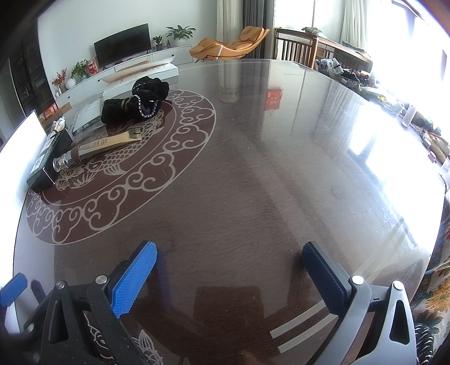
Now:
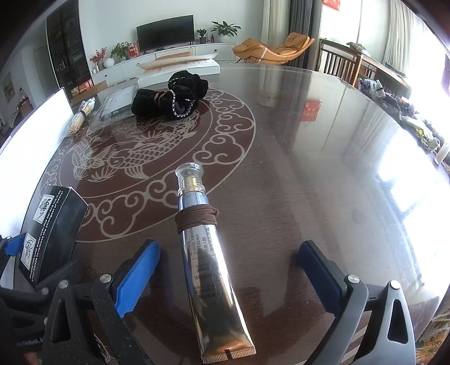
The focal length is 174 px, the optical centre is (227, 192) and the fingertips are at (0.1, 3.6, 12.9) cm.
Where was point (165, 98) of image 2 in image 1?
[131, 103]
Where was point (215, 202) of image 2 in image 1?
[187, 179]
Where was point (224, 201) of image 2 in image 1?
[196, 176]
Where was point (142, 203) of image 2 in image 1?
[123, 194]
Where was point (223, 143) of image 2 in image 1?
[188, 132]
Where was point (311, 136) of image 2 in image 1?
[277, 122]
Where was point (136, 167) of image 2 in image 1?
[114, 166]
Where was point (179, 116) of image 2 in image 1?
[146, 117]
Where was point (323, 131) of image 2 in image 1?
[289, 116]
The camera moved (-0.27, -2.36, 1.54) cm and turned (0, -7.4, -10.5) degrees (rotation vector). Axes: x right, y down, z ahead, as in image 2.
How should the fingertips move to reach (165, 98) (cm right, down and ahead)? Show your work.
Match in image 1: (131, 103)
Lens distortion: too large to triangulate
Estimated depth ≈ 19.0 cm
Right of the camera ≈ -8.1 cm
Down from the camera ≈ -12.1 cm
Offset = (right, down, depth) − fingertips = (-8.1, -12.1, 19.0) − (0.1, 3.6, 12.9) = (-8.2, -15.7, 6.1) cm
Between the fingers? no
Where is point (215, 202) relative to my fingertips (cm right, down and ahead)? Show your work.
Match in image 1: (187, 179)
Lens distortion: small
With the camera's turn undone = (187, 179) rotated by (0, 7.4, 10.5) degrees = (213, 174)
Parallax in y = 174 − 202 = -28 px
Pixels from centre = 174 − 192 = -18 px
Depth = (focal length × move down − pixels from centre × move ahead) / parallax = (174 × (-2.36) − (-18) × 1.54) / (-28) = (-410.64 − (-27.72)) / (-28) = -382.92 / (-28) = 13.7 cm
Right of the camera = (x − centre x) × depth / focal length = (215 − 227) × 13.7 / 174 = -0.9 cm
Down from the camera = (y − centre y) × depth / focal length = (202 − 192) × 13.7 / 174 = 0.8 cm
Offset = (right, down, depth) − fingertips = (-0.9, 0.8, 13.7) − (0.1, 3.6, 12.9) = (-1.0, -2.8, 0.8) cm
Between the fingers? no
